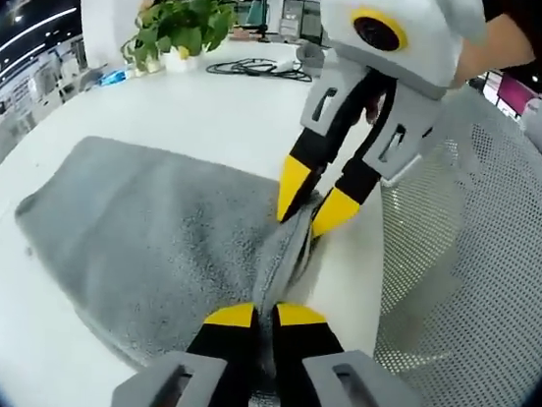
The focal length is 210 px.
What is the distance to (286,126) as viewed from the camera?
0.958ft

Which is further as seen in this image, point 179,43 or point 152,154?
point 179,43

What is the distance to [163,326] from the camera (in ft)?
0.322

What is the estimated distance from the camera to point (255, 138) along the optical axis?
26.3 cm

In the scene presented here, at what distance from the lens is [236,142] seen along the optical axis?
0.833ft

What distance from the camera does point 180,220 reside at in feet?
0.489

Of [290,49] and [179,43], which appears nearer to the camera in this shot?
[179,43]

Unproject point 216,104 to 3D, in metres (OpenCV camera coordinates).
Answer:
(-0.097, -0.176, 0.334)

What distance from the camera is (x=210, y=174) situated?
0.186 metres

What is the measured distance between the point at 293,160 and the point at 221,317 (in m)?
0.106

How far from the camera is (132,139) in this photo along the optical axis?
25.7cm

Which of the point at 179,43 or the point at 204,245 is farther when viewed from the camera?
the point at 179,43

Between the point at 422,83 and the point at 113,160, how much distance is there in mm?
291

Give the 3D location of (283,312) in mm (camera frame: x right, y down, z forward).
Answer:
(6, 53, 93)

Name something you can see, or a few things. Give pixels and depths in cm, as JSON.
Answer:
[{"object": "grey towel", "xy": [153, 235], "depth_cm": 14.0}]

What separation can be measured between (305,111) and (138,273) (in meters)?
0.161

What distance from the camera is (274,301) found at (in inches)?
4.59

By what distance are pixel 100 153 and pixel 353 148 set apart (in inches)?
13.73
